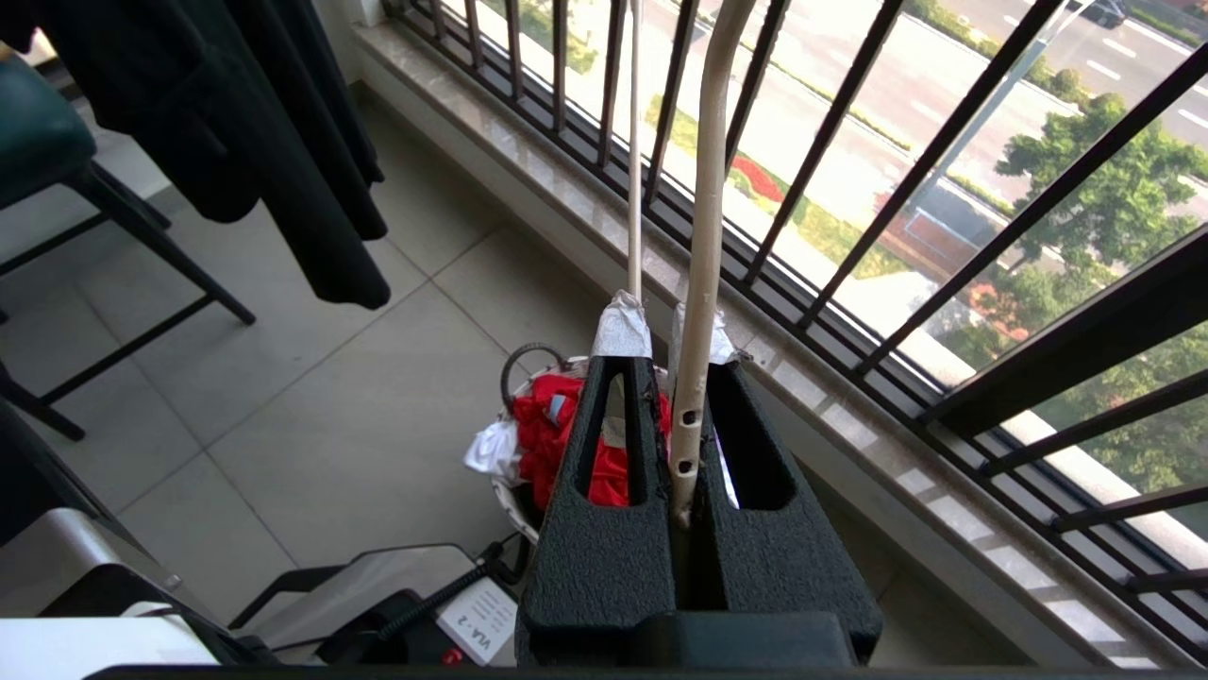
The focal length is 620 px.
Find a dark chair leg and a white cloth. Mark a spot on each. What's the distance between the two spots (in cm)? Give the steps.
Dark chair leg: pixel (86, 182), depth ≈ 99.9 cm
White cloth: pixel (493, 454), depth ≈ 94.5 cm
Offset across the image ≈ 80.3 cm
Depth offset = 99.9 − 94.5 = 5.4 cm
Total distance = √(offset across the image² + depth offset²) = √(80.3² + 5.4²) = 80.5 cm
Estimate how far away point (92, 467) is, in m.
1.24
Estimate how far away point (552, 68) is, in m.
1.23
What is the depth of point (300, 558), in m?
1.18
